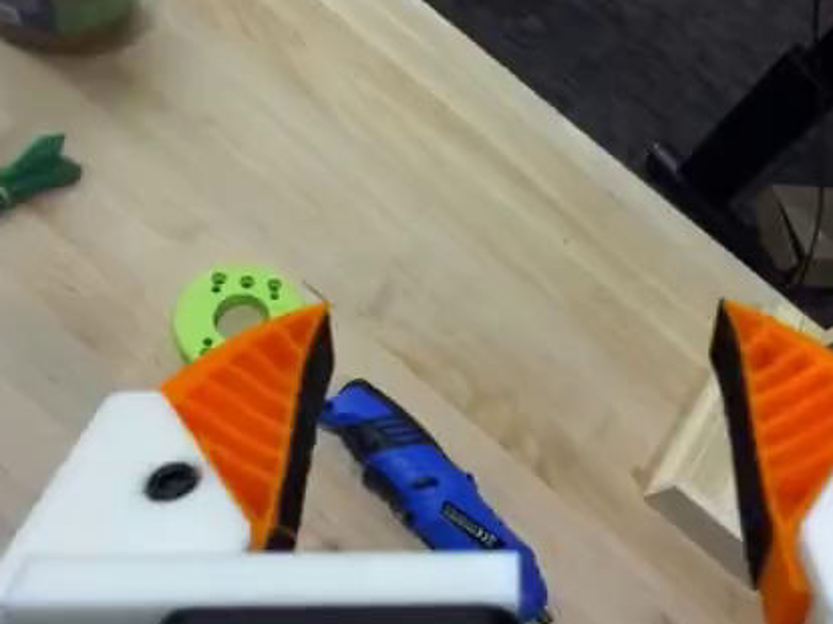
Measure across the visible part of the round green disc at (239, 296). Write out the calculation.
Physical size ≈ 8.1 cm
Edge pixels: (173, 329), (280, 276)
Size in pixels = √((280 − 173)² + (329 − 276)²) = 119 px
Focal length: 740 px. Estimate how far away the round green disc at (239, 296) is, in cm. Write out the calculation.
Distance = focal length × physical size / size in pixels = 740 × 8.1 / 119 = 50.4 cm
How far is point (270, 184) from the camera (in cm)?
60.1
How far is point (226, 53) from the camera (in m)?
0.642
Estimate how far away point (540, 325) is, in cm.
62.7
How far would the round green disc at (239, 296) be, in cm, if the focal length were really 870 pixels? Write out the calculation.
Distance = focal length × physical size / size in pixels = 870 × 8.1 / 119 = 59.2 cm
